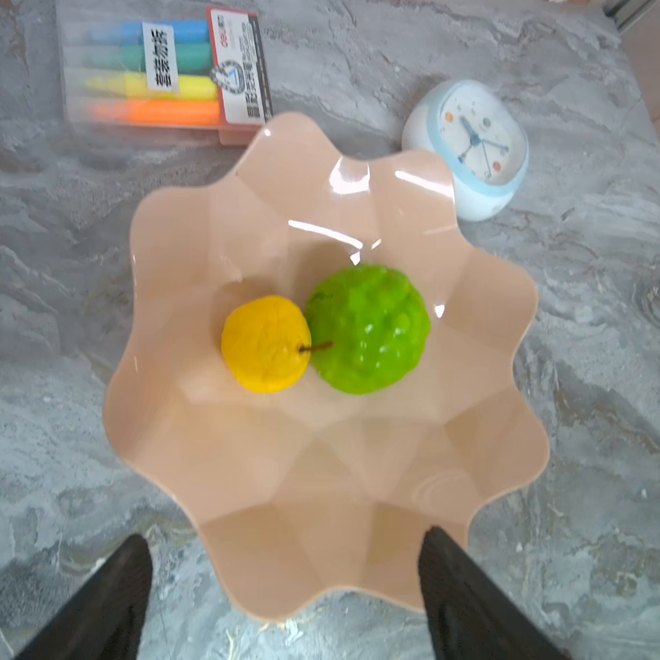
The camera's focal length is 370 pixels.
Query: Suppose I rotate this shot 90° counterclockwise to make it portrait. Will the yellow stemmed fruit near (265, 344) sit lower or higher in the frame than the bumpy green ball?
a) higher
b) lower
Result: b
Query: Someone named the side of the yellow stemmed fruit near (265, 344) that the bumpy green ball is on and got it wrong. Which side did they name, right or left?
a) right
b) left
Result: b
